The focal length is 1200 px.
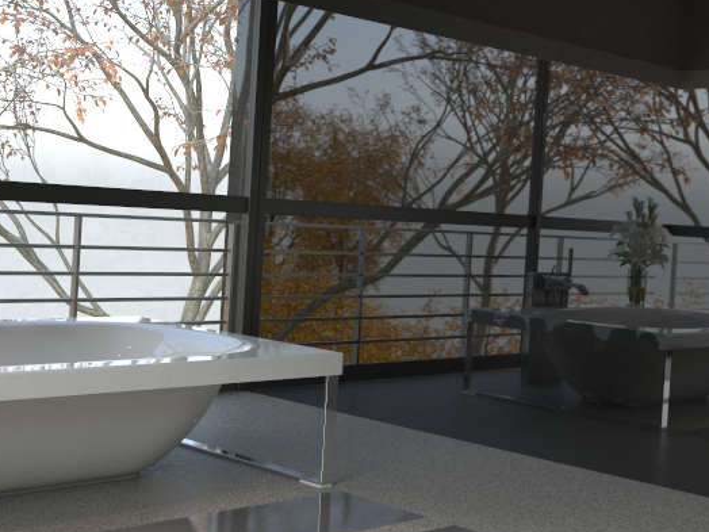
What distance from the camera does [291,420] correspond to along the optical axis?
5.88 m

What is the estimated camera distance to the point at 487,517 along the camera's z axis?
421 cm

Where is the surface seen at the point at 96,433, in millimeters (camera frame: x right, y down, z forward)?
(-878, 571, 4091)

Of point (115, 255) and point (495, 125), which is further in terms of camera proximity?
point (115, 255)

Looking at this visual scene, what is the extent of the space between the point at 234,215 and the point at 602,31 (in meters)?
6.07

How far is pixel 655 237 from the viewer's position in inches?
194

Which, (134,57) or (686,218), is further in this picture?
(134,57)

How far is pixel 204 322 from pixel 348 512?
6.48 m

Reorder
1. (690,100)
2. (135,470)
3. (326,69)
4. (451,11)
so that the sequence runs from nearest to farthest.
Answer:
(135,470), (690,100), (451,11), (326,69)

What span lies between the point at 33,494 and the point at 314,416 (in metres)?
2.11

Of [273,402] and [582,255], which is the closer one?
[582,255]

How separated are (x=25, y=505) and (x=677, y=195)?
277 centimetres

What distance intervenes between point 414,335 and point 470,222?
0.64 metres

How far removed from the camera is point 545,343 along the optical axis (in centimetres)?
530

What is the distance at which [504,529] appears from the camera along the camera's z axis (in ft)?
13.3

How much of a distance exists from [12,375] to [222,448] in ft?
5.54

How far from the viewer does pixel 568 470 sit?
16.7 ft

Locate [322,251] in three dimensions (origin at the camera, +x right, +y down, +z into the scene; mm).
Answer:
(-167, -79, 6294)

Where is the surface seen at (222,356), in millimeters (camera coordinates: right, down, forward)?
(-460, 316, 4190)

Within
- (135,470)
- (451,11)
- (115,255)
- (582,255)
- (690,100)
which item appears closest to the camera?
(135,470)

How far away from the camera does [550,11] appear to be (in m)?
5.29

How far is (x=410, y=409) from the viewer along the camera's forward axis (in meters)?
5.85

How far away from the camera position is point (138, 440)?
4251 mm
